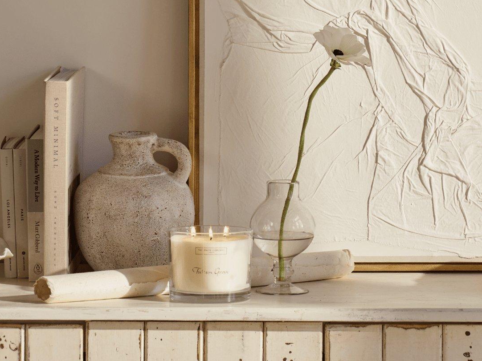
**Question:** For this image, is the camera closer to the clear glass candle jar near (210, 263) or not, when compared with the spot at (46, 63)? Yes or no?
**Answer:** yes

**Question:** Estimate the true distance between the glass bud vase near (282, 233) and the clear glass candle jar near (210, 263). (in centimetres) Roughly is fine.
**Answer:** 12 cm

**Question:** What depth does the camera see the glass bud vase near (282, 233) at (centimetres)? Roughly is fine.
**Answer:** 148 cm

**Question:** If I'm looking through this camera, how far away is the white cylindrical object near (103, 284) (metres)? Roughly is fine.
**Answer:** 1.43 m

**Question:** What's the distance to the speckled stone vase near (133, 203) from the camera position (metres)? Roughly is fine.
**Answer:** 1.51 m

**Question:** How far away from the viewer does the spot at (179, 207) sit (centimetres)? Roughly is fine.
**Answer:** 154 cm

